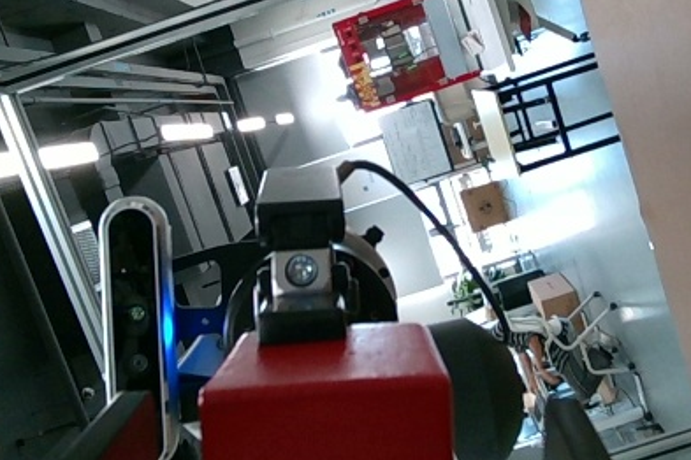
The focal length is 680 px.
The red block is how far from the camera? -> 5.9 in
